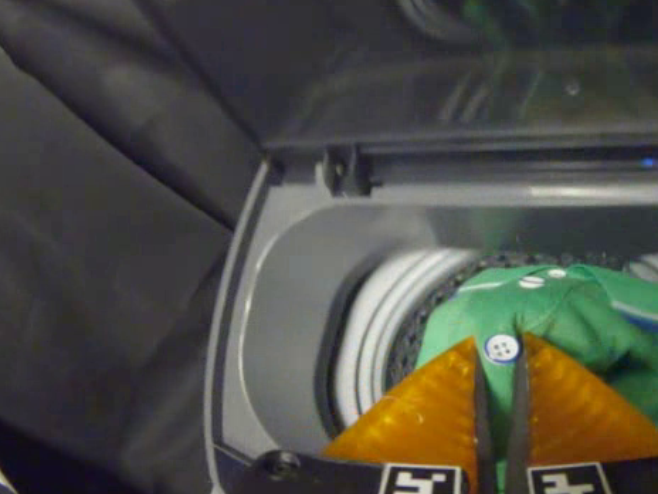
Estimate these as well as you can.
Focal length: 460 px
Input: Is the point at (173, 339) nearer to the camera than the point at (145, 219), or the other way round?
Output: The point at (145, 219) is the nearer one.
Input: Would you say the point at (219, 368) sits under 0.2 m away from the camera?
Output: no
Input: Compute the depth of the point at (657, 22) in camera coordinates. A rough figure will do.
Output: 0.11 m.
Input: What depth would a depth sensor at the camera report for the point at (336, 68)? A rough figure will do.
Output: About 0.20 m from the camera.
Input: What distance is the point at (136, 138) from the camera at? A rough figure will do.
Output: I'd estimate 0.84 m.
